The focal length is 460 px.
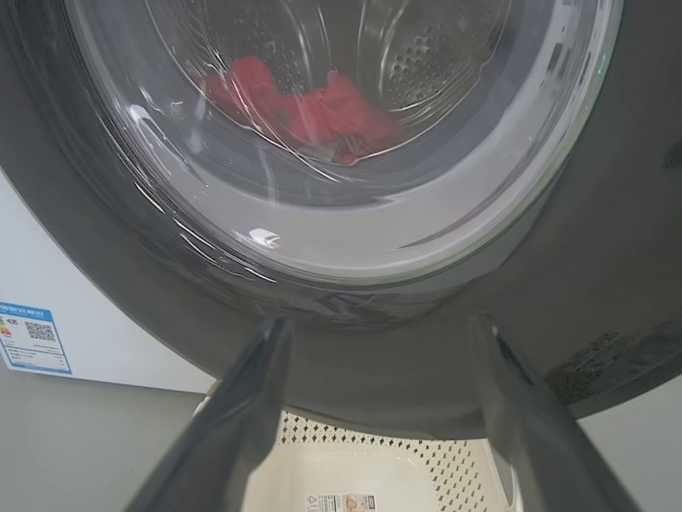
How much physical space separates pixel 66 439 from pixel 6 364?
0.388 ft

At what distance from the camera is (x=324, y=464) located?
535 mm

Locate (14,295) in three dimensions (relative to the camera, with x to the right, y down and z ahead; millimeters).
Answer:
(-327, 40, 473)

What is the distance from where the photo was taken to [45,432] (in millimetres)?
525

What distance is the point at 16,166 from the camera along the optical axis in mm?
331

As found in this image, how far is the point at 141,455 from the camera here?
52.0 cm

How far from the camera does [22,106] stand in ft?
1.036

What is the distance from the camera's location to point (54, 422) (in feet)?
1.752

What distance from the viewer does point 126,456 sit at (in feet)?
1.697

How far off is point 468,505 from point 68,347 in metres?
0.469

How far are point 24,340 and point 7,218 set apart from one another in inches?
6.88

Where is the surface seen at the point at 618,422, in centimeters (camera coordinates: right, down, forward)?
(42.8, 25.9, 65.5)

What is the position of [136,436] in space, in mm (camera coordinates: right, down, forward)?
(-235, 209, 537)

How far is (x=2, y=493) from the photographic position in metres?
0.469

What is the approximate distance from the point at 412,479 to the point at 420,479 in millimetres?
10

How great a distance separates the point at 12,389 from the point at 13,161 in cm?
35.9

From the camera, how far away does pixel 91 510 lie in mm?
470

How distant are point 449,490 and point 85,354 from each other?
439 mm
